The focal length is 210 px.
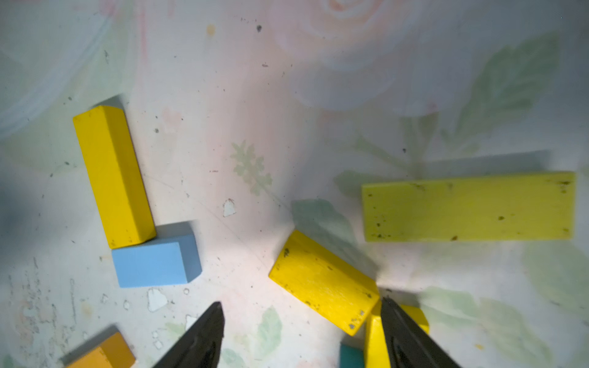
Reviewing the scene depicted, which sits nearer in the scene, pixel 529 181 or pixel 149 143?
pixel 529 181

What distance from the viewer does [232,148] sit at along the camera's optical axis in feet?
0.45

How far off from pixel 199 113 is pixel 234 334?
0.495 feet

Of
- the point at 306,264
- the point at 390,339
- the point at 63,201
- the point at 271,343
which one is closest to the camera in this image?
the point at 390,339

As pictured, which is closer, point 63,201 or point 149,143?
point 149,143

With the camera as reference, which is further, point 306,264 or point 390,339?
point 306,264

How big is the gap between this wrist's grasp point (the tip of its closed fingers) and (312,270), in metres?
0.03

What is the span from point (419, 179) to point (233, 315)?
152mm

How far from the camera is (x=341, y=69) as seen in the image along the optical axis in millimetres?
118

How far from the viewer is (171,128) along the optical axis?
146 millimetres

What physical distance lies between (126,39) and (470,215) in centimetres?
23.7

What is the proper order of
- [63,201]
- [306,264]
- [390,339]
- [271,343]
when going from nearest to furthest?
[390,339]
[306,264]
[271,343]
[63,201]

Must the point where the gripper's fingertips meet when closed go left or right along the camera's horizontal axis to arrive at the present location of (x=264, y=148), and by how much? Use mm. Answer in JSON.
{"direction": "left", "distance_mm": 20}

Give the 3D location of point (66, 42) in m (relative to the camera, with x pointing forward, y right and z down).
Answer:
(0.158, -0.175, -0.104)

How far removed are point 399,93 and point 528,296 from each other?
0.12 metres

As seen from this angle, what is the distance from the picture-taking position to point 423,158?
11.4 centimetres

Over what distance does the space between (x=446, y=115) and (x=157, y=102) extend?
182 millimetres

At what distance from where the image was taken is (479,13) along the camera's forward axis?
10.1cm

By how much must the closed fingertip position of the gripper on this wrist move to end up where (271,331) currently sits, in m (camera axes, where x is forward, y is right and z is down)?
(0.053, -0.018, 0.044)

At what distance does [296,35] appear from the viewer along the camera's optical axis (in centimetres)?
12.1

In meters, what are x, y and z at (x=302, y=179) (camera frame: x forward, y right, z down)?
(0.130, 0.004, -0.005)

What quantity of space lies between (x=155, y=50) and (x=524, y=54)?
0.21m

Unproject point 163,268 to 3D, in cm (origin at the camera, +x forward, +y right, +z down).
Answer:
(14.2, -9.1, 5.1)

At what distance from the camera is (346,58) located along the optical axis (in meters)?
0.12

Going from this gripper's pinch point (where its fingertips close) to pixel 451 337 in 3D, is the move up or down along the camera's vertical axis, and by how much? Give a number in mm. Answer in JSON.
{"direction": "down", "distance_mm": 31}

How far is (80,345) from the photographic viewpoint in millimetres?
195

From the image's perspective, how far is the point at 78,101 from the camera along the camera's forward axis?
162 millimetres
